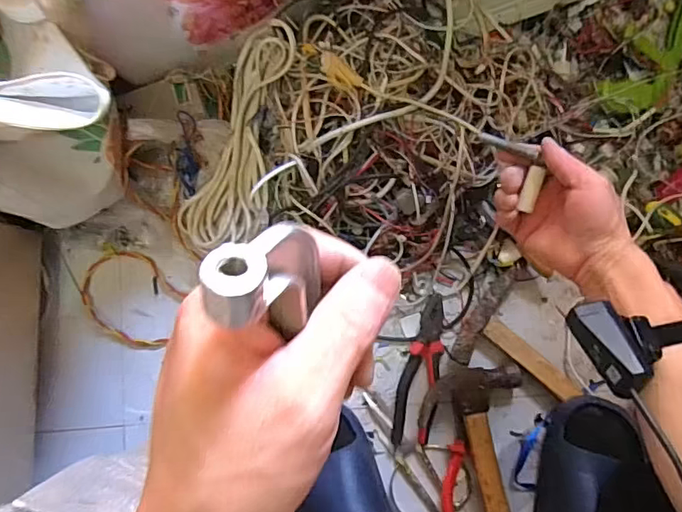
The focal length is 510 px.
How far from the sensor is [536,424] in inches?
26.85

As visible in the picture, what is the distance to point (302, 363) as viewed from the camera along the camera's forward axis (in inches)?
6.84

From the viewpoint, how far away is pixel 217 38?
64.7 cm

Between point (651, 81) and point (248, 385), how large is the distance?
29.19 inches

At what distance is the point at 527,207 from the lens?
0.50 meters

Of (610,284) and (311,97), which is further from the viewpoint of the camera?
(311,97)

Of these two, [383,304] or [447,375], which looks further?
[447,375]

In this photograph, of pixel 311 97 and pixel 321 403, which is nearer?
pixel 321 403

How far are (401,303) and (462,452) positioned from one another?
0.21 meters

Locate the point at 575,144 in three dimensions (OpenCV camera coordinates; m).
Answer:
(0.316, -0.151, 0.695)

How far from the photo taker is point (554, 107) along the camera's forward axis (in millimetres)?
703

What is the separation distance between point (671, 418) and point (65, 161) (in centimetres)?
63.3

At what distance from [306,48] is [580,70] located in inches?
15.19

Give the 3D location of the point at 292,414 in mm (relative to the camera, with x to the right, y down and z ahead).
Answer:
(-16, 50, 166)

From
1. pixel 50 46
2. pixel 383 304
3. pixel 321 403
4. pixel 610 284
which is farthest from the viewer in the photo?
pixel 50 46

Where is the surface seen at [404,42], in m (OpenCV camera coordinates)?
(0.082, -0.278, 0.654)

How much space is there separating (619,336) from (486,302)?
292 mm

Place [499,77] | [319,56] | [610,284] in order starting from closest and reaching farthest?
1. [610,284]
2. [319,56]
3. [499,77]

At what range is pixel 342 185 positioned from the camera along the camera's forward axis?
0.65m

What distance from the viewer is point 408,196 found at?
660 millimetres

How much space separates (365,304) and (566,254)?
34.9 centimetres

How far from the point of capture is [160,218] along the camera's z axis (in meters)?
0.77

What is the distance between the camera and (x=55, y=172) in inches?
22.80
